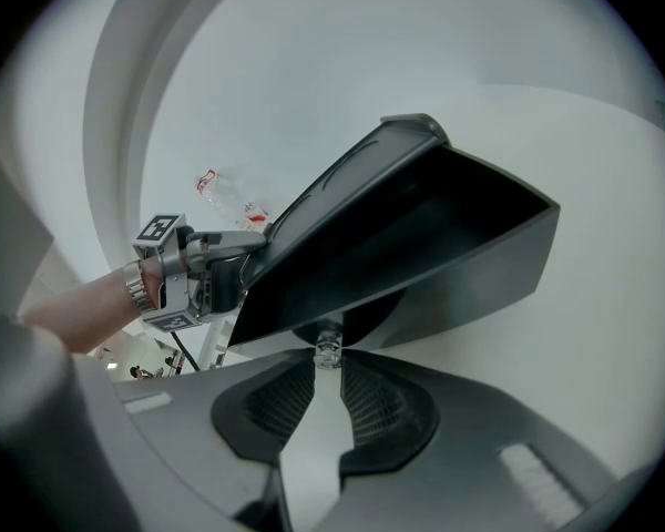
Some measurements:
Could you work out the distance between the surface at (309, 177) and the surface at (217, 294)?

~36.4 centimeters

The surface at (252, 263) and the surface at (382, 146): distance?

~19.5 centimeters

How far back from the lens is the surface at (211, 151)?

~34.3 centimeters

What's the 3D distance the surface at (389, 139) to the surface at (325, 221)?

~10.0 centimeters

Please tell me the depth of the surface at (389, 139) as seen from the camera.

~12.8 centimeters

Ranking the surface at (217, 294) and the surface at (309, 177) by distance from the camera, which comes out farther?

the surface at (309, 177)

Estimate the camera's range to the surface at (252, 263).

~20.4 centimeters

